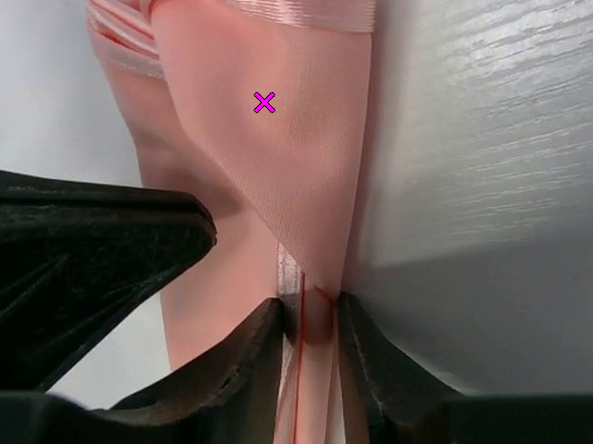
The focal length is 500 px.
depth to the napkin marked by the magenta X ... 11.8 centimeters
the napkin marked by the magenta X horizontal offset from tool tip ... Left by 1.0 centimeters
